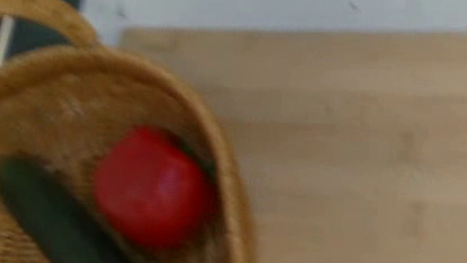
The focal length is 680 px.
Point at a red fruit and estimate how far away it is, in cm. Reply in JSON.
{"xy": [155, 194], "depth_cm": 40.0}
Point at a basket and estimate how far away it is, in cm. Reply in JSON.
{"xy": [59, 104], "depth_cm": 48.4}
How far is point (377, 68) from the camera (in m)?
0.460
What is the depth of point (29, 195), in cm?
46.0
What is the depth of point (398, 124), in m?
0.444
